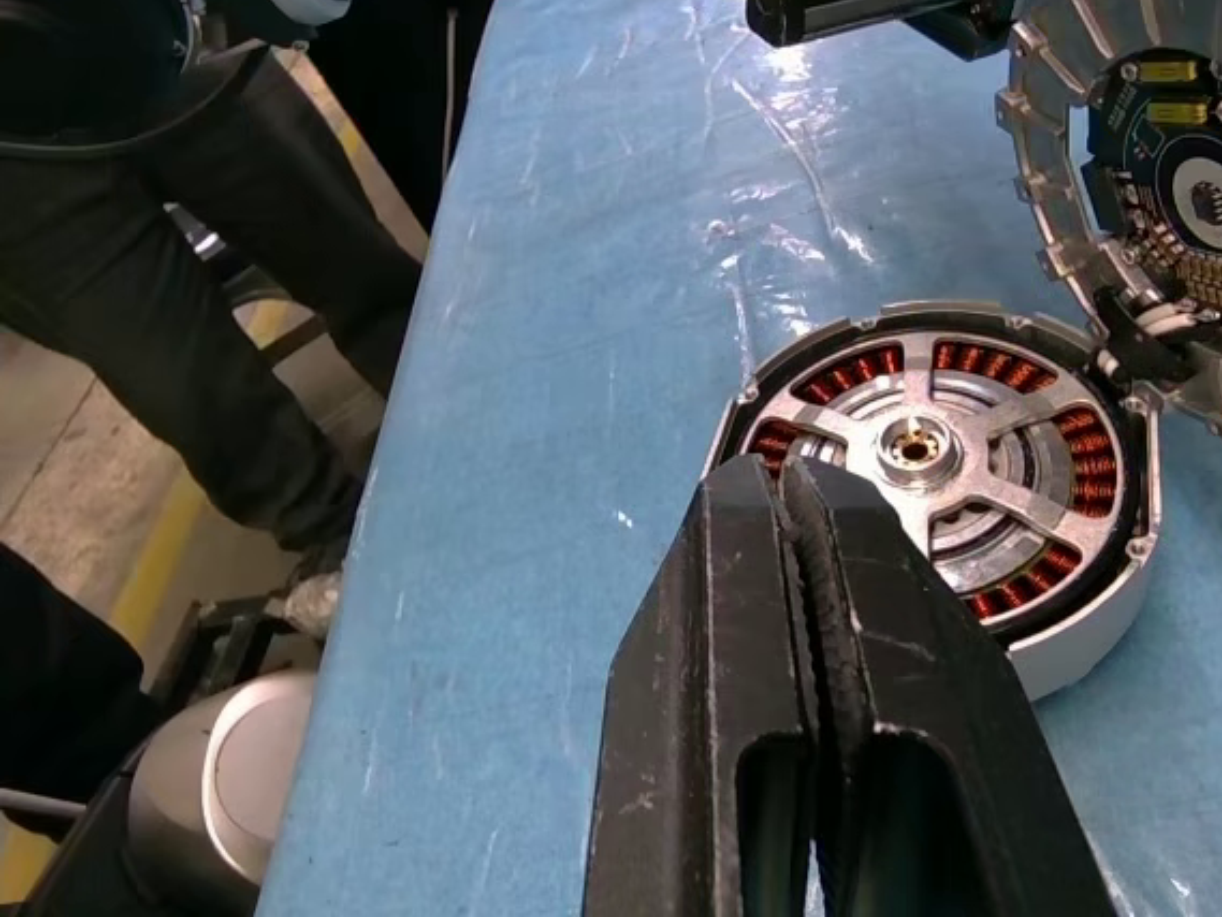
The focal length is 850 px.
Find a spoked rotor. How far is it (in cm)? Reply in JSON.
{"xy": [915, 449], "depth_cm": 18.2}
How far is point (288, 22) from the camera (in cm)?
22.1
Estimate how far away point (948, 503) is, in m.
0.170
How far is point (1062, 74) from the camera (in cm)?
14.1
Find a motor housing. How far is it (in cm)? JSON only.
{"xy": [1068, 651], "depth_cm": 15.3}
